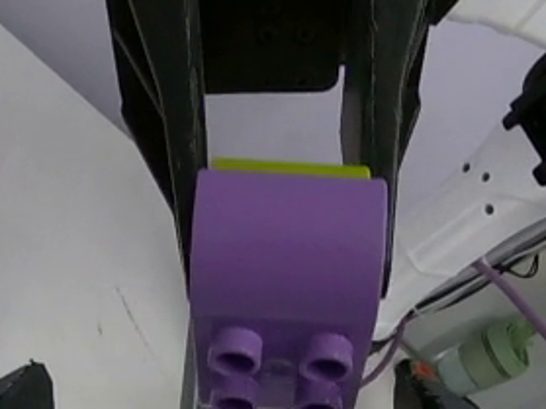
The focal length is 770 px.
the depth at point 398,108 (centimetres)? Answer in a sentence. In camera coordinates, point 398,108 has a depth of 16.0 cm.
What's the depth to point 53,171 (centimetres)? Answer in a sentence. The range from the camera to point 53,171 is 66.0 cm.
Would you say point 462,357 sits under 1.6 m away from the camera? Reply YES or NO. YES
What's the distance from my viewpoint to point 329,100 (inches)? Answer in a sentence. In camera coordinates, point 329,100 has a depth of 33.1 in.
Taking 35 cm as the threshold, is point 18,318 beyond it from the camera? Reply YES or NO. YES
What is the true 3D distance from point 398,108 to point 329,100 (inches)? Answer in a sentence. The distance separating point 398,108 and point 329,100 is roughly 27.0 in.
